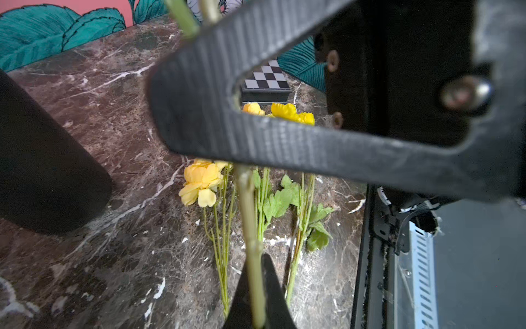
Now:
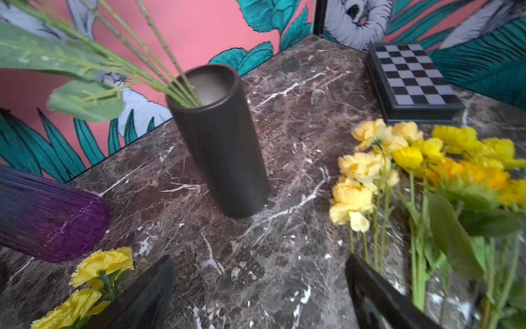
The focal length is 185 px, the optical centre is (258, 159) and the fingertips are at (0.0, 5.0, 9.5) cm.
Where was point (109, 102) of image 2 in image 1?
out of view
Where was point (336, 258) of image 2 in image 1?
[193, 239]
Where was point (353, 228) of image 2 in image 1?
[202, 205]
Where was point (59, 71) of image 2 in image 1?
out of view
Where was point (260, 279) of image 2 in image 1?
[99, 296]
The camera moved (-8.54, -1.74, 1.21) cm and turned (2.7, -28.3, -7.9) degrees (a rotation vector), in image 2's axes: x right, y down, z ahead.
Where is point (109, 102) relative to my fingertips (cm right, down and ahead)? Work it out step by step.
Same point in image 1: out of view, so can't triangulate
Depth by eye ≈ 12.8 cm
Right of the camera ≈ -10.3 cm
Down from the camera ≈ -3.7 cm
Offset = (right, down, depth) - fingertips = (-10.3, -3.7, 12.8) - (0.0, 5.0, 9.5) = (-10.3, -8.7, 3.3) cm
If I closed now, would that point be between the fingertips? no
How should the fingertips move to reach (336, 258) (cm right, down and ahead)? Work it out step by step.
Same point in image 1: (193, 239)
Lens distortion: small
With the camera's turn undone = (193, 239) rotated by (-2.7, 28.3, 7.9) degrees = (276, 241)
Parallax in x = 276 - 336 = -60 px
Pixels from centre = 276 - 258 = 18 px
Depth = (focal length * move right - pixels from centre * move ahead) / parallax = (185 * (-8.54) - 18 * 1.21) / (-60) = (-1579.9 - 21.78) / (-60) = -1601.68 / (-60) = 26.7 cm
Right of the camera ≈ 11.3 cm
Down from the camera ≈ 13.5 cm
Offset = (right, down, depth) - fingertips = (11.3, 13.5, 26.7) - (0.0, 5.0, 9.5) = (11.3, 8.5, 17.2) cm
If I closed now, would that point be between the fingertips? no
